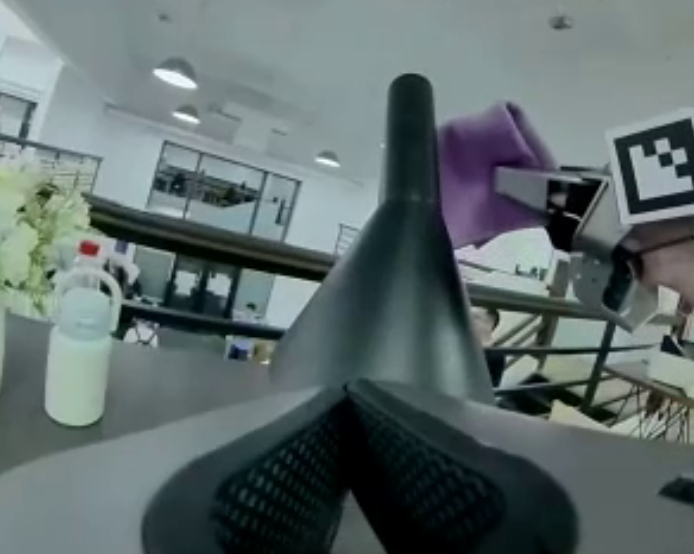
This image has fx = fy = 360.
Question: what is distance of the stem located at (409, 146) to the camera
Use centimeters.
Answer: approx. 25.3 cm

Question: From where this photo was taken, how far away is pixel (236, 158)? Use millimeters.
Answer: approx. 6808 mm

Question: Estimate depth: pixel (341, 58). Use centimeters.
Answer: approx. 412.4 cm

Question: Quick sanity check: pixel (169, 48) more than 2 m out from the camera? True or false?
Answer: true

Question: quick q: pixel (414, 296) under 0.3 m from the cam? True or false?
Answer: true

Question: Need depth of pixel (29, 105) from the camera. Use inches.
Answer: approx. 141.7 in

